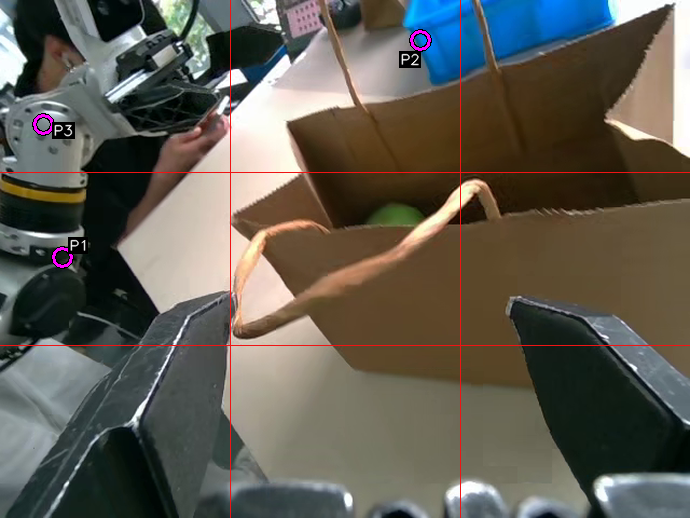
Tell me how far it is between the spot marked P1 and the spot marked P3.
Roughly 107 mm

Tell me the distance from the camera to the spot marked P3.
Roughly 303 mm

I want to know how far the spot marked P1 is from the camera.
Roughly 349 mm

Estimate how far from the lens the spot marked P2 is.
Roughly 481 mm

